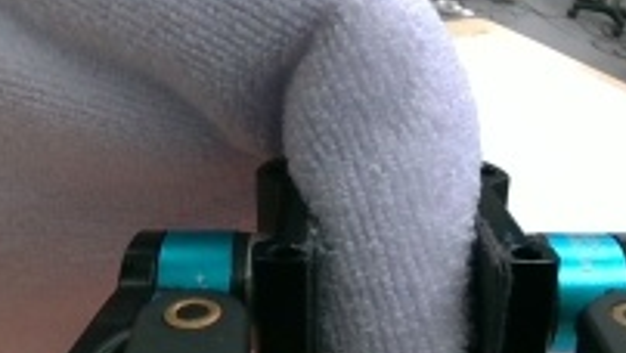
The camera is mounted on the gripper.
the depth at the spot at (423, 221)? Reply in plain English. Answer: 8.5 cm.
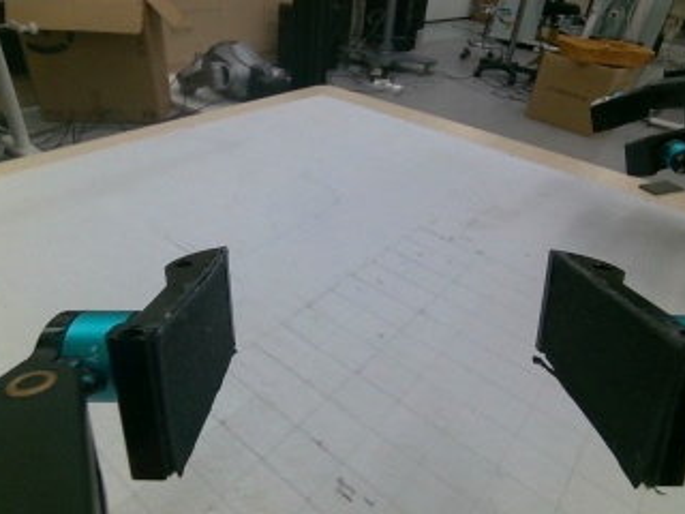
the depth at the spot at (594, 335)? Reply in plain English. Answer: 8.4 cm.
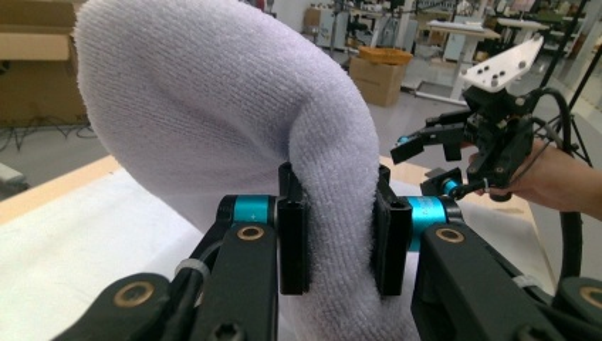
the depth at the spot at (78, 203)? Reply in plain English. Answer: 33.7 cm.
